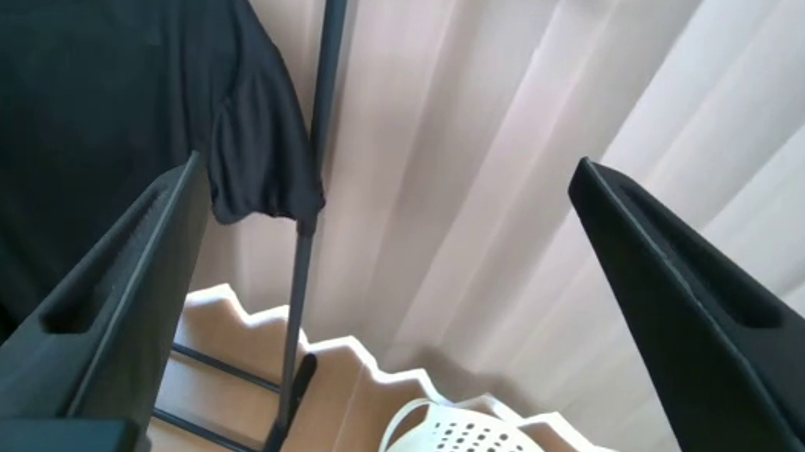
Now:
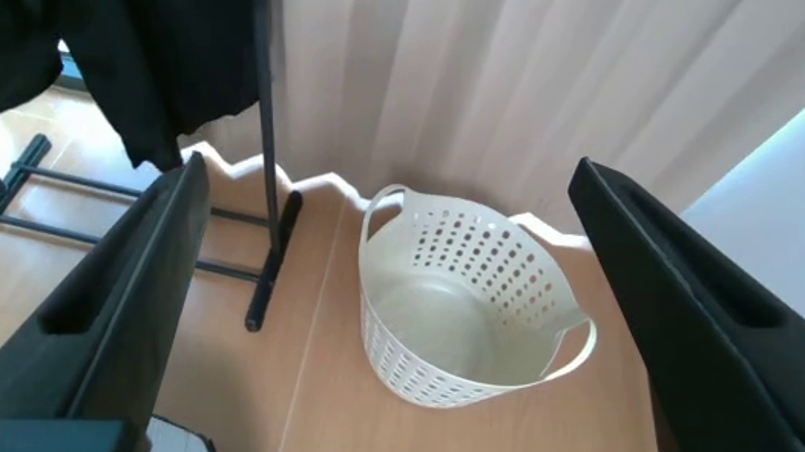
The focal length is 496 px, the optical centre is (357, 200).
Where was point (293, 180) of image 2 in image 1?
[311, 340]
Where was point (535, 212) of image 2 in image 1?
[565, 413]
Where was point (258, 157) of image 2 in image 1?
[281, 307]
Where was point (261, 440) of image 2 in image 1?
out of view
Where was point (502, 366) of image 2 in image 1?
out of view
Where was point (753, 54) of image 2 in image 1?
out of view
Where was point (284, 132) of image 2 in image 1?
[310, 296]
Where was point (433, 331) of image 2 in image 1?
out of view
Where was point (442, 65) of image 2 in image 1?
[483, 268]
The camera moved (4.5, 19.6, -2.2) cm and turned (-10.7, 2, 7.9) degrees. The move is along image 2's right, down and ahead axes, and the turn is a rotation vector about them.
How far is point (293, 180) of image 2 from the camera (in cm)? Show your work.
Same point in image 1: (311, 340)
Lens distortion: small
Corrected for the turn = (311, 340) rotated by (10.7, -2, -7.9) degrees = (308, 250)
Parallax in y = 250 - 180 = 70 px
Pixels from centre = 250 - 200 = 50 px
Depth = (focal length * move down - pixels from centre * move ahead) / parallax = (496 * 19.6 - 50 * (-2.2)) / 70 = (9721.6 - (-110)) / 70 = 9831.6 / 70 = 140.5 cm
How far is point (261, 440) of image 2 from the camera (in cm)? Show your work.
Same point in image 1: out of view, so can't triangulate
Depth by eye ~ 103.3 cm
